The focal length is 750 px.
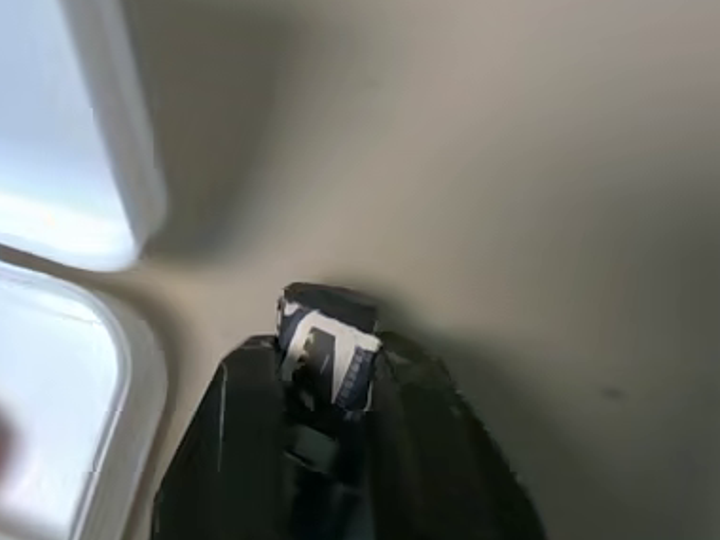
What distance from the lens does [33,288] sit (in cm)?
11.8

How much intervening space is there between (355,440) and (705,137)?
0.07m

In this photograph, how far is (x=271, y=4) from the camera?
13.0 centimetres

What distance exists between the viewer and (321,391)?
4.10 inches

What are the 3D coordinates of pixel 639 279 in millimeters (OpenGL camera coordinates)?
(41, -2, -116)

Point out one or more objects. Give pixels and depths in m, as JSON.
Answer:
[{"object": "small black-and-silver clip", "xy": [330, 355], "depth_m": 0.104}]

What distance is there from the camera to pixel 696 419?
0.363ft

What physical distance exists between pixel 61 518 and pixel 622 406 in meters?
0.09

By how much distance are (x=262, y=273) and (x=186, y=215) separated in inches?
0.66

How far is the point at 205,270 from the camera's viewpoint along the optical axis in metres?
0.12

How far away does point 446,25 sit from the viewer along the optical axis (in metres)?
0.13

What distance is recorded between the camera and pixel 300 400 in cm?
10.5

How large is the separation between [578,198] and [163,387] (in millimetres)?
70

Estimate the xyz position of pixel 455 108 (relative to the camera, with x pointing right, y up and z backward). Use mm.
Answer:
(15, 25, -123)

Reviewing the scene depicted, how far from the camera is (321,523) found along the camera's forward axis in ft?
0.34
